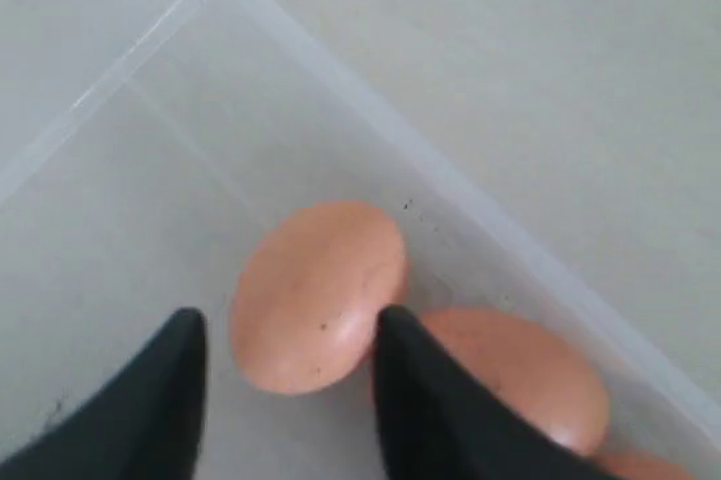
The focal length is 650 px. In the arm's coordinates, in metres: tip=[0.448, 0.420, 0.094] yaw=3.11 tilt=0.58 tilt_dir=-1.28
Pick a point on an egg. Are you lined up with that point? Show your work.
Egg: at (319, 277)
Spot straight below the gripper: (324, 341)
Offset right in the image ≈ -0.001 m
Offset up in the image ≈ 0.016 m
Image right, in the arm's axes = (cos(yaw), sin(yaw)) = (cos(3.11), sin(3.11)) = (-1.000, 0.032)
Image up, in the arm's axes = (-sin(yaw), cos(yaw)) = (-0.032, -1.000)
Move = offset right * image right + offset up * image up = -0.001 * (-1.000, 0.032) + 0.016 * (-0.032, -1.000) = (0.000, -0.016) m
Target = tip + move = (0.448, 0.420) + (0.000, -0.016) = (0.448, 0.404) m
Length of the move = sqrt(0.000^2 + (-0.016)^2) = 0.016 m
Lined up (within 0.02 m)? 0.016 < 0.02, so yes
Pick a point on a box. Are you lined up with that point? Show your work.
Box: at (87, 153)
Spot straight below the gripper: (324, 341)
Offset right in the image ≈ -0.090 m
Offset up in the image ≈ 0.060 m
Image right, in the arm's axes = (cos(yaw), sin(yaw)) = (cos(3.11), sin(3.11)) = (-1.000, 0.032)
Image up, in the arm's axes = (-sin(yaw), cos(yaw)) = (-0.032, -1.000)
Move = offset right * image right + offset up * image up = -0.090 * (-1.000, 0.032) + 0.060 * (-0.032, -1.000) = (0.088, -0.063) m
Target = tip + move = (0.448, 0.420) + (0.088, -0.063) = (0.536, 0.357) m
Length of the move = sqrt(0.088^2 + (-0.063)^2) = 0.108 m
Lined up (within 0.02 m)? 0.108 >= 0.02, so no
